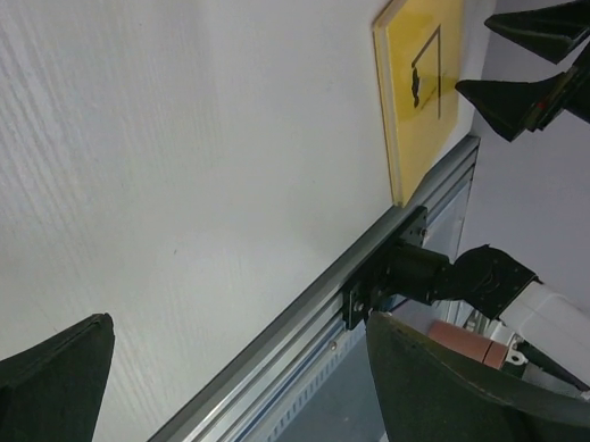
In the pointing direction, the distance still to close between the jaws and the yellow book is 33 cm.
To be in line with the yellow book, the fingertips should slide 16 cm right.
